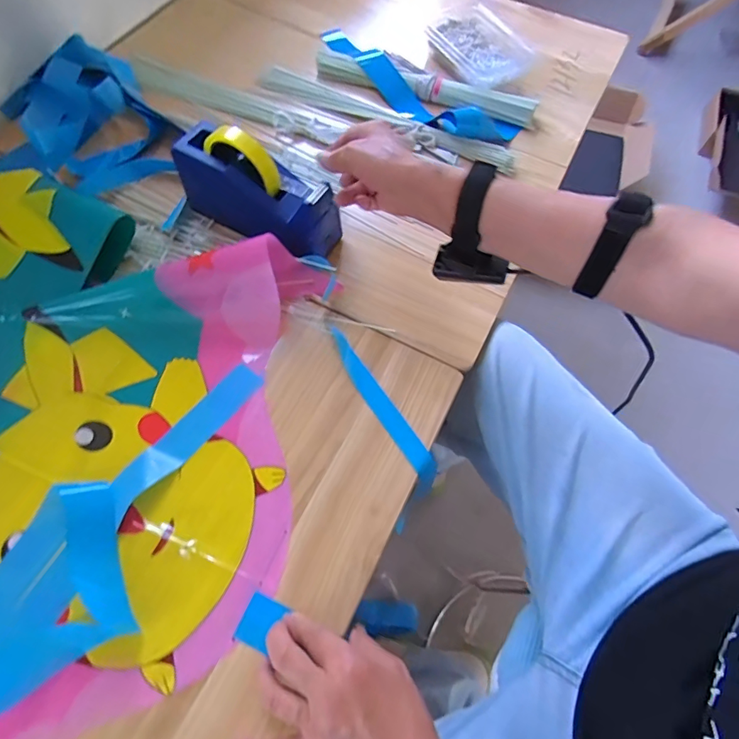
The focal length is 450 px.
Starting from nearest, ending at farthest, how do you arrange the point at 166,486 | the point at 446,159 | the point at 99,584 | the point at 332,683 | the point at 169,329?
the point at 332,683
the point at 99,584
the point at 166,486
the point at 169,329
the point at 446,159

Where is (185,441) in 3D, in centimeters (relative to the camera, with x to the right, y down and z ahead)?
(-19.5, 7.6, 47.8)

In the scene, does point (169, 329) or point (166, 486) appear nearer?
point (166, 486)

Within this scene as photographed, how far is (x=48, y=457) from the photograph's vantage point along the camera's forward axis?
1.527ft

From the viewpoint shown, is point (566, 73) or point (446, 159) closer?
point (446, 159)

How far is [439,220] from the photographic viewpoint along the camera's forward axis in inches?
16.35

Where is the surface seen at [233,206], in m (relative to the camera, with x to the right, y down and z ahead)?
(-0.166, -0.199, 0.553)

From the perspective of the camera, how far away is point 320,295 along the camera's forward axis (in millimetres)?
560

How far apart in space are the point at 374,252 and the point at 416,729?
0.493m

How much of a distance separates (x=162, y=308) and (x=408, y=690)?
1.479 ft

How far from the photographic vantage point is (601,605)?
0.415 meters

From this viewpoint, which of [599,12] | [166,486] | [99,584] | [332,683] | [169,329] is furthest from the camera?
[599,12]

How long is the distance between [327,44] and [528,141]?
398mm

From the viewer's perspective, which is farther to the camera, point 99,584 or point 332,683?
point 99,584

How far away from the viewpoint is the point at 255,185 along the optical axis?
522 mm

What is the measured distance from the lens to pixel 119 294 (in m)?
0.520

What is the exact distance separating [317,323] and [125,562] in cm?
31.5

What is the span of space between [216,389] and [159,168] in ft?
1.143

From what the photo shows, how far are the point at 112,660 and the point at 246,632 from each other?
0.378 ft

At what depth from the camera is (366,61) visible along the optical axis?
0.732m

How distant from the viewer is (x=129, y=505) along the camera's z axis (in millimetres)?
441

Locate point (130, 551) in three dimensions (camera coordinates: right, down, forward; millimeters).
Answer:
(-228, 173, 432)

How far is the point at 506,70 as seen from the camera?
712 millimetres
